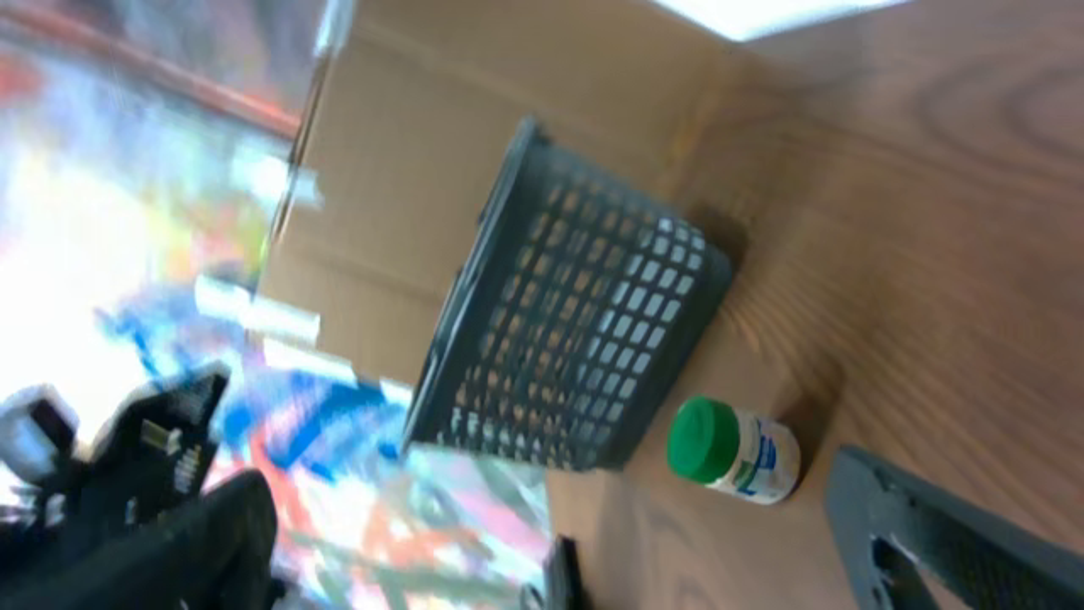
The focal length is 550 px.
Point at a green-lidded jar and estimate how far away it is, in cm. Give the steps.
Pixel: (732, 449)
Edge pixels: (721, 491), (747, 414)
Span in the image = √((747 − 721)² + (491 − 414)²) = 81 px
True span ≈ 6.1 cm
Depth = focal length × true span ÷ span in the image = 550 × 6.1 ÷ 81 = 41.4 cm
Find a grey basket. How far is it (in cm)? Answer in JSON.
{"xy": [593, 280], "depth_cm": 58.5}
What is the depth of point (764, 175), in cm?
63.0
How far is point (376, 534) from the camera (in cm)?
120.9
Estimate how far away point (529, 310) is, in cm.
59.0
